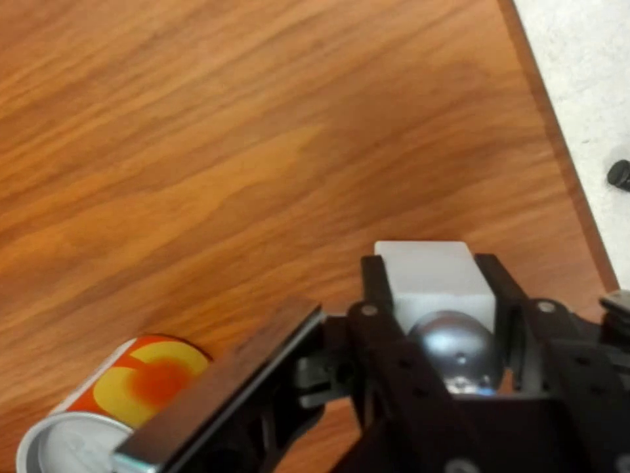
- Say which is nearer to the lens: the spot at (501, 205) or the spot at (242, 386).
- The spot at (242, 386).
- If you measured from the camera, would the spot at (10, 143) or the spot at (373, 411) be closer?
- The spot at (373, 411).
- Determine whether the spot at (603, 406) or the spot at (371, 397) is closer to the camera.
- The spot at (603, 406).
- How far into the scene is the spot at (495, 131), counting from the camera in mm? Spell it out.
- One hundred eighty-four millimetres.
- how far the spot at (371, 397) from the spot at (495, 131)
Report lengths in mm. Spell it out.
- One hundred twenty-five millimetres.
